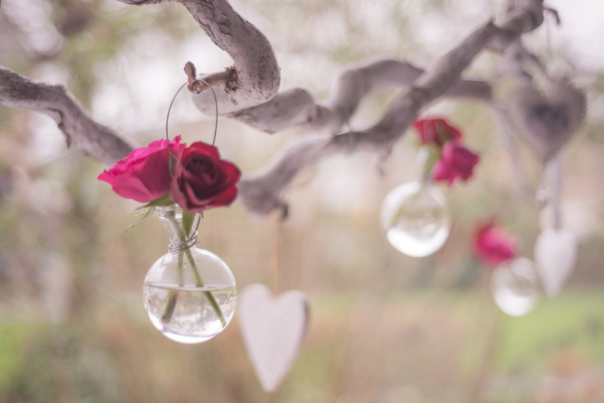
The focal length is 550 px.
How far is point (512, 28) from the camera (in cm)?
68.1
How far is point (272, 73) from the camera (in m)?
0.447
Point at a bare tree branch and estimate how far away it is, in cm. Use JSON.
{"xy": [343, 99], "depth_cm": 63.2}
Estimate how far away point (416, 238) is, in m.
0.734
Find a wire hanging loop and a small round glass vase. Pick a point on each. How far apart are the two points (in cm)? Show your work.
Wire hanging loop: at (191, 83), depth: about 42.6 cm
Small round glass vase: at (188, 285), depth: about 45.7 cm
Difference in the image plane: about 16.3 cm
Depth difference = 45.7 - 42.6 = 3.1 cm
Distance = sqrt(difference in the image plane^2 + depth difference^2) = sqrt(16.3^2 + 3.1^2) = 16.6 cm
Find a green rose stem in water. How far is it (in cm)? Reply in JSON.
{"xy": [197, 281], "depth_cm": 45.9}
